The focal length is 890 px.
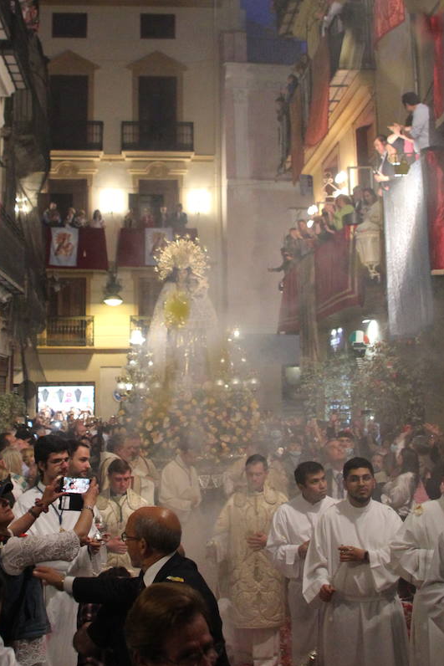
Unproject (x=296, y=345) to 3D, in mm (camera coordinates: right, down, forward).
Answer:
(2239, 375, 27097)

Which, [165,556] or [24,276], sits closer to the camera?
[165,556]

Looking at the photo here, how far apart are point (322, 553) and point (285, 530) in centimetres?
84

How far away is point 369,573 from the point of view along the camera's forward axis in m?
5.97

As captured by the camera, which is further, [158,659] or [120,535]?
[120,535]

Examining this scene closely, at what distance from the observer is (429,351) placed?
1207 cm

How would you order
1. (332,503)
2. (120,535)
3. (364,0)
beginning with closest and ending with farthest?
(120,535) < (332,503) < (364,0)

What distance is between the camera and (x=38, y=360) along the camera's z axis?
28.3 m

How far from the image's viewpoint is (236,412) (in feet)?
38.3

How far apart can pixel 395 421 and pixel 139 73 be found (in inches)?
992

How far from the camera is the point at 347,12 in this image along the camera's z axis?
56.7 ft

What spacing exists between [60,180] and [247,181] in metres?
7.51

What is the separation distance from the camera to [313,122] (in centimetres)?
1980

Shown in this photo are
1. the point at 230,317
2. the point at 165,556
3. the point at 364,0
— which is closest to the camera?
the point at 165,556

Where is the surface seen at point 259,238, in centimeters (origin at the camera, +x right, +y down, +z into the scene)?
(130, -328, 3092)

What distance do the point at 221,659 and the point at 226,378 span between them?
930cm

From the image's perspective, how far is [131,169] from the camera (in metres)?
34.3

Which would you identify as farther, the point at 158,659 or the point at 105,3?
the point at 105,3

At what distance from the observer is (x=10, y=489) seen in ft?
14.4

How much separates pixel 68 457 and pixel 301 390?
13.9 meters

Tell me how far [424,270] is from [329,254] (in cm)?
614

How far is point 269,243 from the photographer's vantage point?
30.9 m

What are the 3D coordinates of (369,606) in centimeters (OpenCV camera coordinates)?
(96, 178, 602)
